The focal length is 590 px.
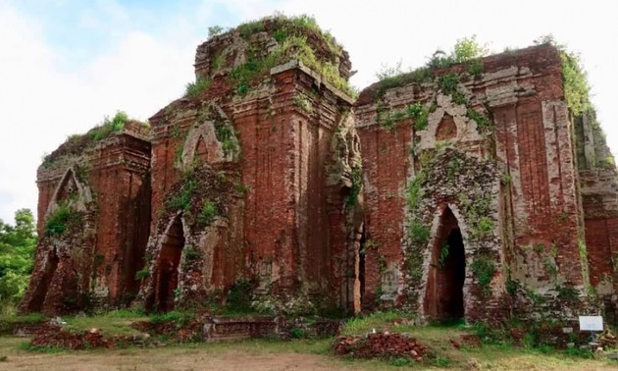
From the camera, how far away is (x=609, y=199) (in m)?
14.4

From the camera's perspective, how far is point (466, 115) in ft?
44.3

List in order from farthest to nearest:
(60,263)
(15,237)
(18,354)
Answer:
(15,237) → (60,263) → (18,354)

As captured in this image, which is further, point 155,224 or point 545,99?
point 155,224

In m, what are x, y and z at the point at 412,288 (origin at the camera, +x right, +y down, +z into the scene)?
(2.21, 2.19, 12.66)

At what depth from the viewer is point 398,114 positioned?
47.8ft

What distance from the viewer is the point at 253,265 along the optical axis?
15.0 meters

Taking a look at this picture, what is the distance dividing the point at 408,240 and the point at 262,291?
3905 millimetres

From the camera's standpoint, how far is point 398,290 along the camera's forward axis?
12945 mm

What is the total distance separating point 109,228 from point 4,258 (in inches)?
477

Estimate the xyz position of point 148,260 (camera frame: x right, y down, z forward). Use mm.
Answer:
(-4289, 2007, 15859)

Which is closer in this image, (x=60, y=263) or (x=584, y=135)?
(x=584, y=135)

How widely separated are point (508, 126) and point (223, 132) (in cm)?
741

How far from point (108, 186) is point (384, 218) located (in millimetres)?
9968

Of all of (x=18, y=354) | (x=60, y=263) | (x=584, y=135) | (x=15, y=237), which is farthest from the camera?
(x=15, y=237)

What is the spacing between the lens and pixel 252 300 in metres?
14.6

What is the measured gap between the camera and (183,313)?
13.5 meters

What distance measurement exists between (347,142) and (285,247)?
3920mm

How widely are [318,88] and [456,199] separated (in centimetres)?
548

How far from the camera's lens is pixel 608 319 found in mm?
13711

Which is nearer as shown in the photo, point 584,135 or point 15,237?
point 584,135

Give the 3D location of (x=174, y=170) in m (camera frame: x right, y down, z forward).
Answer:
(-4.04, -0.46, 17.75)

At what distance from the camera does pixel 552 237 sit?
12.2 meters
